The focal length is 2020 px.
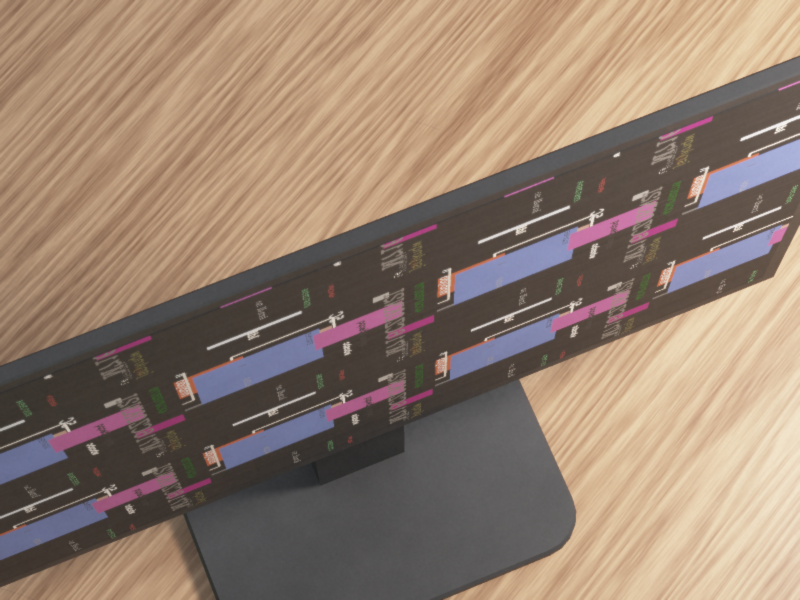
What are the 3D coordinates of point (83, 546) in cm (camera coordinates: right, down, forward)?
(-17.0, 13.3, 108.8)

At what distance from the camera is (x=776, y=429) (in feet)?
4.056

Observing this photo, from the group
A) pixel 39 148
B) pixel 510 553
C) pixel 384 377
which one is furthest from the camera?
pixel 39 148

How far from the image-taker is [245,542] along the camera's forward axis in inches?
47.51

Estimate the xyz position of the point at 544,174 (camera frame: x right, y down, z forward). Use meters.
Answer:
(0.060, -0.052, 0.840)

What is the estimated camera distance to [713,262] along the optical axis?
1.070 meters

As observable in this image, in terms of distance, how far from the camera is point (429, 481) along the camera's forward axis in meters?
1.218

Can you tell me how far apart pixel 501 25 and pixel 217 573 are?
0.404 metres

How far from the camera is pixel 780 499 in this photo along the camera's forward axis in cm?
122.3

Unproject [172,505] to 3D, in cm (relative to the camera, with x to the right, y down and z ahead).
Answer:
(-12.2, 11.0, 108.3)

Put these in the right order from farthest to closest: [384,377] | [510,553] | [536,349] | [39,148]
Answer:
[39,148]
[510,553]
[536,349]
[384,377]

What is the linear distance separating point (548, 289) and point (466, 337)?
0.165 ft

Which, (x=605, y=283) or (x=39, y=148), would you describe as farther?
(x=39, y=148)

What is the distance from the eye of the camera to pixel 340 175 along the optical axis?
4.239ft

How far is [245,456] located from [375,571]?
18.1cm

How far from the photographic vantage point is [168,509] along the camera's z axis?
42.82 inches

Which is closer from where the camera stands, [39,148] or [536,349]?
[536,349]

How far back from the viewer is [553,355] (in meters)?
1.114

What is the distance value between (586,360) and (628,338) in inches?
1.18

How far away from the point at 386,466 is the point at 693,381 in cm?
19.7

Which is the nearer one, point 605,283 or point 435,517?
point 605,283

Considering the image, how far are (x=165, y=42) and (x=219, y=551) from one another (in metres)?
0.342

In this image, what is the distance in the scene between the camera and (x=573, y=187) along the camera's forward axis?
34.18 inches
